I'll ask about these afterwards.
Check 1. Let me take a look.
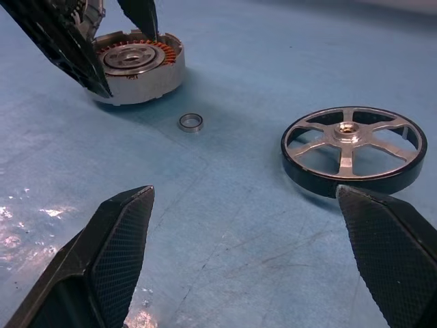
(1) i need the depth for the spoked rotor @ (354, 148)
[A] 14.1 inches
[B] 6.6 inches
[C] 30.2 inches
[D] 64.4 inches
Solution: [B] 6.6 inches
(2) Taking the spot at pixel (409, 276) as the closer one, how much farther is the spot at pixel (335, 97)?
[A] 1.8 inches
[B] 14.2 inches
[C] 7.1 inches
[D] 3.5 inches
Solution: [C] 7.1 inches
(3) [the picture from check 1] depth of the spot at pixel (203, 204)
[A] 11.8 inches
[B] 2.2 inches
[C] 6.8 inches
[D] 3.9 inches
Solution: [C] 6.8 inches
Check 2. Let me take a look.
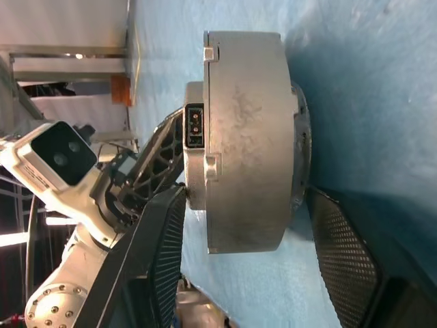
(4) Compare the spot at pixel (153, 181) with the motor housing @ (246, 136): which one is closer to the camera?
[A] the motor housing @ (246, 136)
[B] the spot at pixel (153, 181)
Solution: [A] the motor housing @ (246, 136)
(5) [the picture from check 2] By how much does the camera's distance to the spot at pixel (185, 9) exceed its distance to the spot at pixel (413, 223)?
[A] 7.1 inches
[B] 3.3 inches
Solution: [A] 7.1 inches
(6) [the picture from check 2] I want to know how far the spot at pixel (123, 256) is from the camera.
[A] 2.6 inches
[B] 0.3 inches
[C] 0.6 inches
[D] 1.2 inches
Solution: [A] 2.6 inches
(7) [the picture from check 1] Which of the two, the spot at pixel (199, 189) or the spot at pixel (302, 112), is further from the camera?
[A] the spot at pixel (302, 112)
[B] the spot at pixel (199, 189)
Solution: [A] the spot at pixel (302, 112)
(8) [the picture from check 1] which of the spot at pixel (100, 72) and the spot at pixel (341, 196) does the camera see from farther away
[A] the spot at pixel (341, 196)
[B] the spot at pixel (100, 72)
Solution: [B] the spot at pixel (100, 72)
